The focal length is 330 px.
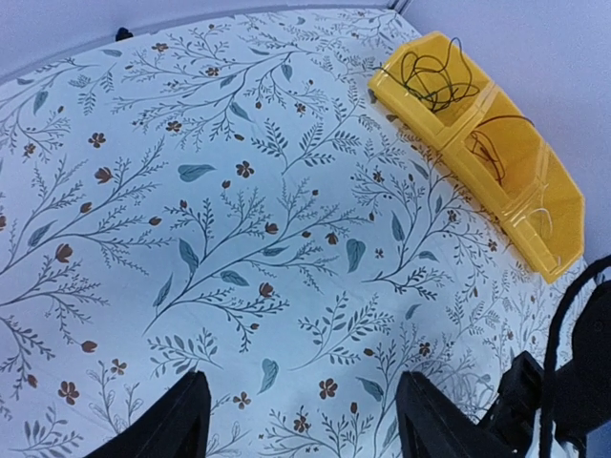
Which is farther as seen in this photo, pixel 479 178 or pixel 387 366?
pixel 479 178

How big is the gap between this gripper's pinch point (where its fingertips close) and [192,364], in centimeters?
14.9

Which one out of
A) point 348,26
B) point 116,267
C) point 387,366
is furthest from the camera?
point 348,26

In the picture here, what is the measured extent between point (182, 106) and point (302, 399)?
285 millimetres

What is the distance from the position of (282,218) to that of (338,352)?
123 millimetres

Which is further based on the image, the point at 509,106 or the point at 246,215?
the point at 509,106

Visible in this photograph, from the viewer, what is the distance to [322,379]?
0.237m

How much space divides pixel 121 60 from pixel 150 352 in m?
0.300

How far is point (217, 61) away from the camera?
332 millimetres

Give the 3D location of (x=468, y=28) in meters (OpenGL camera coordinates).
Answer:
(0.332, 0.394, -0.513)

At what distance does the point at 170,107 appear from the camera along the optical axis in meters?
0.287

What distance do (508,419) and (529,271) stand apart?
0.291 meters

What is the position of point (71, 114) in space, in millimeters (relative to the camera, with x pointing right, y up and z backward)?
(-223, 106, -247)

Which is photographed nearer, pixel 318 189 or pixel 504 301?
pixel 318 189

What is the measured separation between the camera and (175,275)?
0.232 meters

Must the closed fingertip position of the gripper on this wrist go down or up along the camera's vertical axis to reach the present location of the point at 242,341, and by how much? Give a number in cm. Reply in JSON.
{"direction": "down", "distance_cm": 3.5}

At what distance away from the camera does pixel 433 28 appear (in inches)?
22.49

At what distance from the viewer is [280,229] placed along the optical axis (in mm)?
276

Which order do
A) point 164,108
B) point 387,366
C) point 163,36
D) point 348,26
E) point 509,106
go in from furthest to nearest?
1. point 348,26
2. point 509,106
3. point 163,36
4. point 164,108
5. point 387,366

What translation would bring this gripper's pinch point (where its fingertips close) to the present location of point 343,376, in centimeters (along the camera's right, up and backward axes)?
(3.3, -7.1, -15.0)

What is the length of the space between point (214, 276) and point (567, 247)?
44.8cm

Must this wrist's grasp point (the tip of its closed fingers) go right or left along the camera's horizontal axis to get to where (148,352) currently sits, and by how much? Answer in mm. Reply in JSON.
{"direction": "left", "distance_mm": 110}

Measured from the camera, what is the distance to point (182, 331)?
218 mm

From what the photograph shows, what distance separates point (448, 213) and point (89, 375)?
0.387 meters

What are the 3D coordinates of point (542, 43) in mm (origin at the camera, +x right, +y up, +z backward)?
(436, 329, -416)

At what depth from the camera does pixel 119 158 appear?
25.0 cm

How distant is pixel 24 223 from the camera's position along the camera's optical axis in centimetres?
19.9
